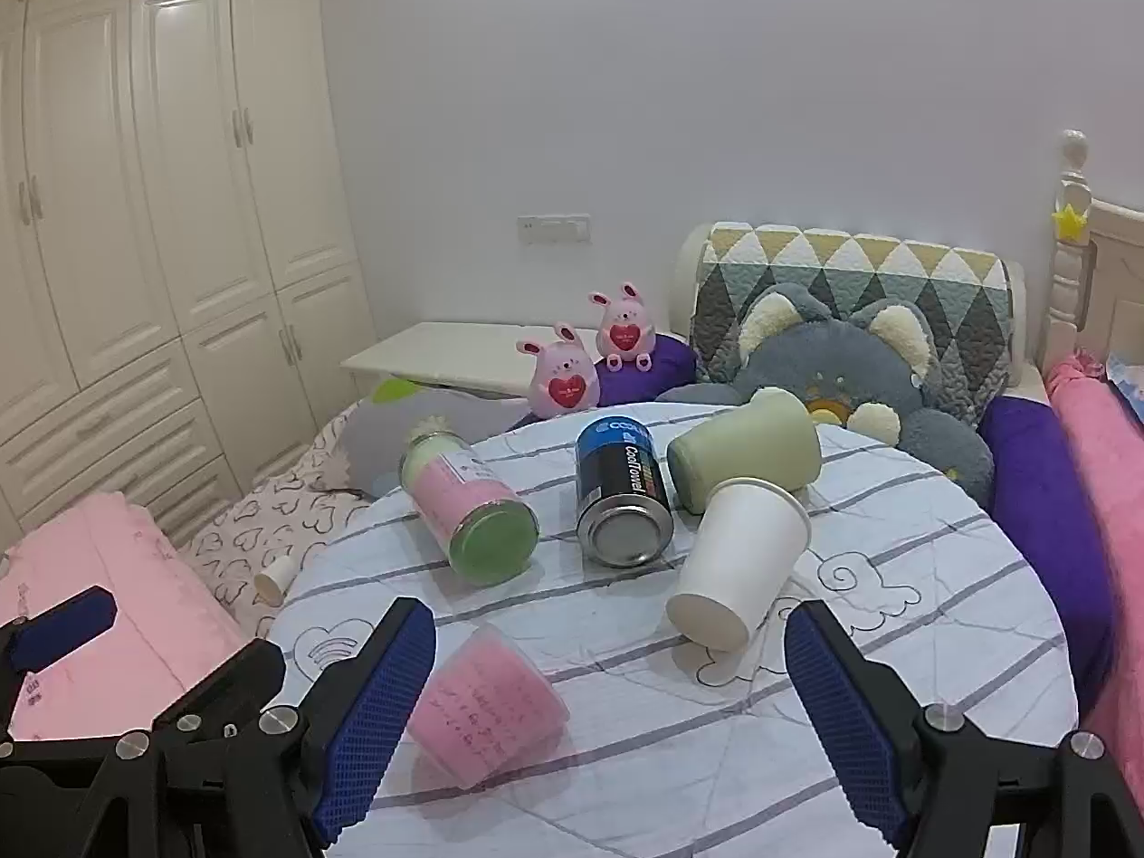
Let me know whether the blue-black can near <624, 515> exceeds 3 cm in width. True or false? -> true
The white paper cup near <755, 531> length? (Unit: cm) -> 10.7 cm
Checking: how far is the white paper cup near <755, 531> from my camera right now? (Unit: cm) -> 31.9 cm
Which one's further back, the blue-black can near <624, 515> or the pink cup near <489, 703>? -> the blue-black can
